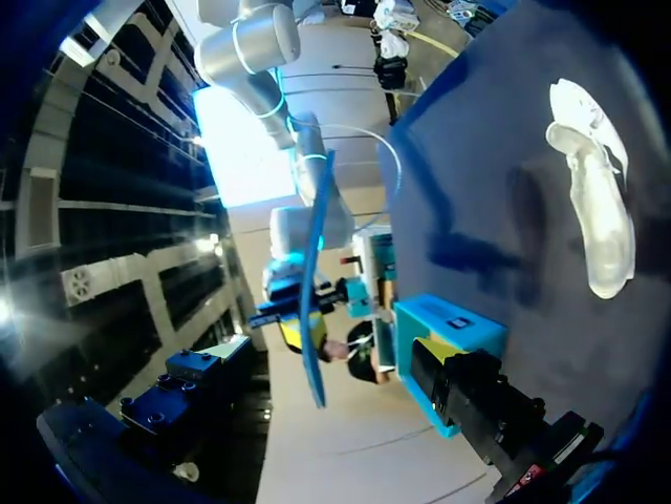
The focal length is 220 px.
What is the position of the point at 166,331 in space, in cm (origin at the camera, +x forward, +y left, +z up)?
(310.6, 312.5, -138.0)

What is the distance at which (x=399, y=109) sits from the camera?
6.339 feet

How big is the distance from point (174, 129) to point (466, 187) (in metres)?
5.540

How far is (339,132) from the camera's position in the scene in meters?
1.932

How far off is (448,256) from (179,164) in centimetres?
529.3

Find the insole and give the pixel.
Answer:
(312, 282)

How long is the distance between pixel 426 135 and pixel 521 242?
1.399ft

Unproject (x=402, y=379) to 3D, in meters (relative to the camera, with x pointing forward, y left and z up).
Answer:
(0.698, -0.251, -0.447)

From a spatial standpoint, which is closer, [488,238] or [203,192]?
[488,238]

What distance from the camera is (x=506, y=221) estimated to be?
1.136 feet

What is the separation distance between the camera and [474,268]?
47.6 cm

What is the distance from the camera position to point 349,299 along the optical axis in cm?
186.7

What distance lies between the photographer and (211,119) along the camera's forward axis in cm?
118.3

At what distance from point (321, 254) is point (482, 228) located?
6.384ft

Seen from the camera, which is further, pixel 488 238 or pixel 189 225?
pixel 189 225

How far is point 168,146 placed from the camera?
327.4cm

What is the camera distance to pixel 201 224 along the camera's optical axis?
4.649 meters

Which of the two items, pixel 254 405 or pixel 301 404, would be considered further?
pixel 254 405
